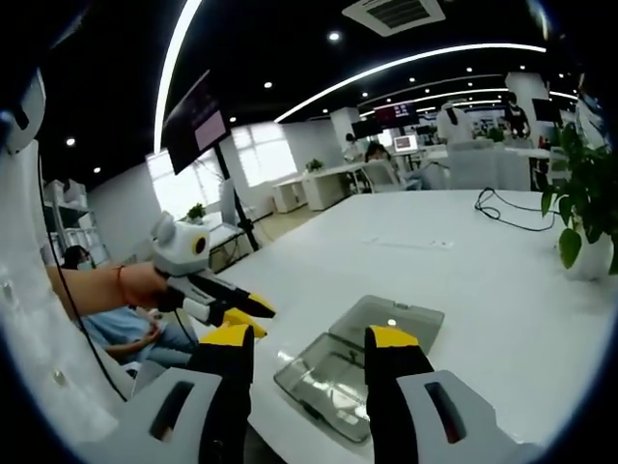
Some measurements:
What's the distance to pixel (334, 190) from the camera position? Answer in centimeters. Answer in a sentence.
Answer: Seen from the camera, pixel (334, 190) lies at a depth of 419.3 cm.
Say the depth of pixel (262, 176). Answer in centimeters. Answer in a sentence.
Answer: The camera sees pixel (262, 176) at a depth of 520.6 cm.
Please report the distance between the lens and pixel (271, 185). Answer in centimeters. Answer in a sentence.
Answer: Relative to the camera, pixel (271, 185) sits at a depth of 538.2 cm.
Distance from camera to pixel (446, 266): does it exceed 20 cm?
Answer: Yep
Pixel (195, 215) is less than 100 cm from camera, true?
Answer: Nope
